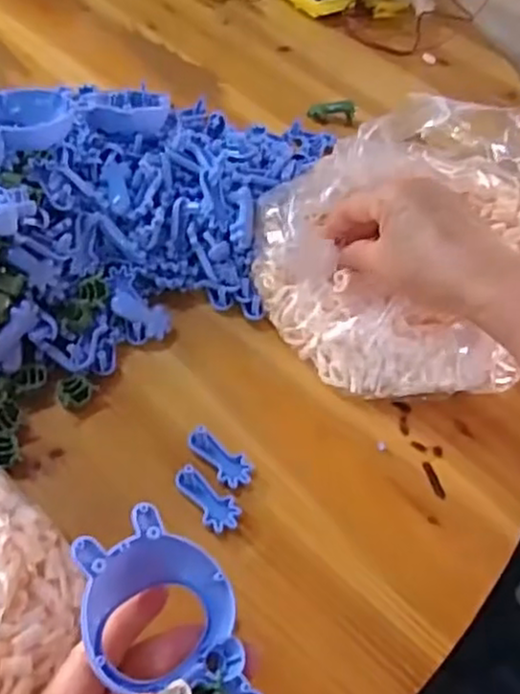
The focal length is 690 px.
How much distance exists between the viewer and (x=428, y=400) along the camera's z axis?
1.401 ft

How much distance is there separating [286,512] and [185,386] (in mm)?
94

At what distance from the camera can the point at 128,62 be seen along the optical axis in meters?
0.610

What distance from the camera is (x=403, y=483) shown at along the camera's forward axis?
38.9 centimetres

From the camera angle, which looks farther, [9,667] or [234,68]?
[234,68]

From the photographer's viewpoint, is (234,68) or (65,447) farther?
(234,68)

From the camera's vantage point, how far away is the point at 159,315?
417 millimetres

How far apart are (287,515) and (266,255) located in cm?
15.7

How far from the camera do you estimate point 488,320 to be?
0.357 meters

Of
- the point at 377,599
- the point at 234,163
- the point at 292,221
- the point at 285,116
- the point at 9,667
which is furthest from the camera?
the point at 285,116

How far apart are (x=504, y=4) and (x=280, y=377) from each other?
0.512 meters

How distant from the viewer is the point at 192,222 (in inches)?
17.06

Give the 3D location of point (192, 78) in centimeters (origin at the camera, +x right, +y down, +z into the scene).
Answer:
(-5.9, -23.6, 60.3)

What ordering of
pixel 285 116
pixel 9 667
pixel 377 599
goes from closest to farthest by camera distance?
pixel 9 667 < pixel 377 599 < pixel 285 116

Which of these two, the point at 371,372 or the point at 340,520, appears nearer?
the point at 340,520

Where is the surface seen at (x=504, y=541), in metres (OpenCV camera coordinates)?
(0.130, 0.103, 0.377)

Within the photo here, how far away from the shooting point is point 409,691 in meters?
0.326

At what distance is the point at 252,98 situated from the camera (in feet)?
1.937

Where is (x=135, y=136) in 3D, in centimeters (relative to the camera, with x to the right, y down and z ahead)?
(-8.3, -14.1, 45.5)

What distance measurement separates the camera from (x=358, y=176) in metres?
0.422

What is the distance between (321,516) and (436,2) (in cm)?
55.5

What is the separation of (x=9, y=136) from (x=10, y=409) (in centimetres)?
16.4

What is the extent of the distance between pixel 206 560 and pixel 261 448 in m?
0.111
